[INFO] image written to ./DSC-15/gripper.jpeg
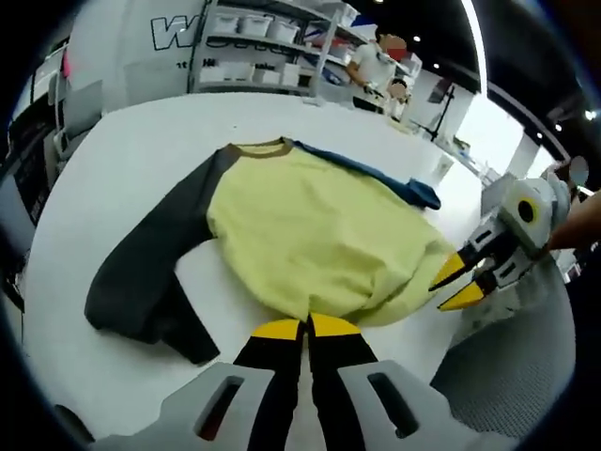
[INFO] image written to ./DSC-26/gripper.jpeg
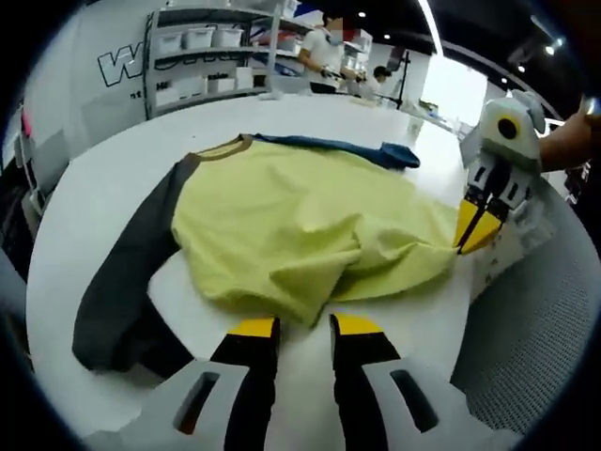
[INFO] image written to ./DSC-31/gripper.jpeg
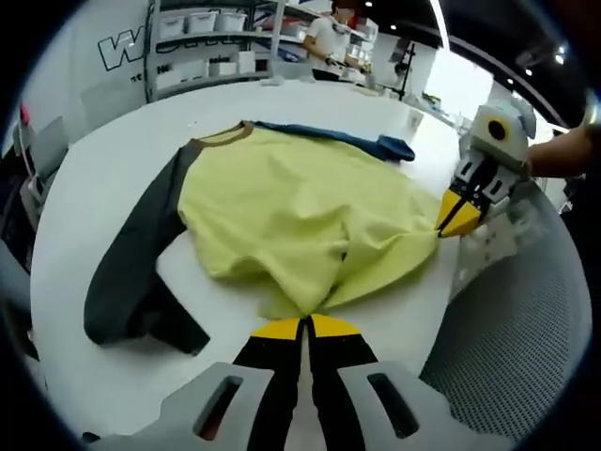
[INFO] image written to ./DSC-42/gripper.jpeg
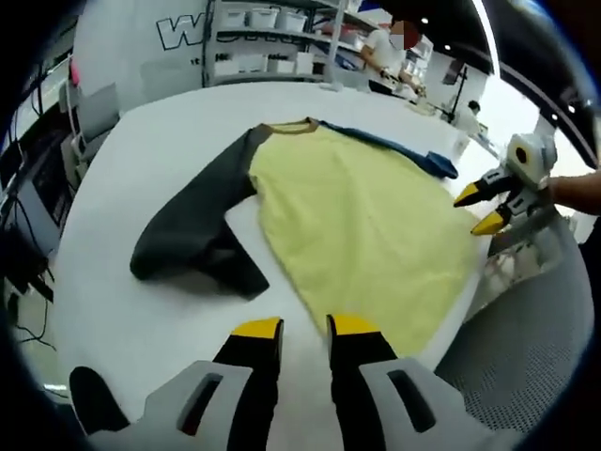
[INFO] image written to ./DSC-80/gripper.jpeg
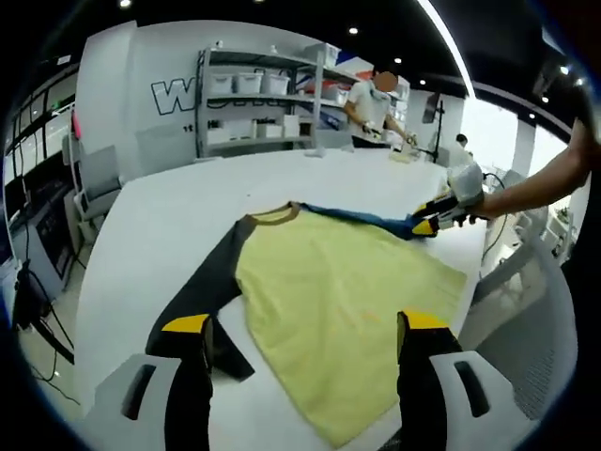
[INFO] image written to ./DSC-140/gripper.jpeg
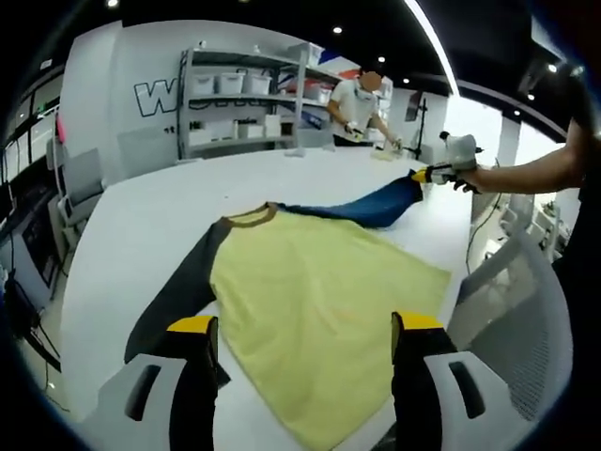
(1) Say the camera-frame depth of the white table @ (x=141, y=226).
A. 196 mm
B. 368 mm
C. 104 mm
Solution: B. 368 mm
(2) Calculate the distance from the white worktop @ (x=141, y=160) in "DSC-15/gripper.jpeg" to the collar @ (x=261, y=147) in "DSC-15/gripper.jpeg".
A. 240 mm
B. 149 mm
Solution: A. 240 mm
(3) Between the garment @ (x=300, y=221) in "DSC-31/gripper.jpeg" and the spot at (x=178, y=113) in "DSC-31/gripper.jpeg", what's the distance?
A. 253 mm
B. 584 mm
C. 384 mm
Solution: B. 584 mm
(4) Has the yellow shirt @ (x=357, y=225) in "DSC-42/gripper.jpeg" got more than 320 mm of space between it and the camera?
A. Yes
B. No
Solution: B. No
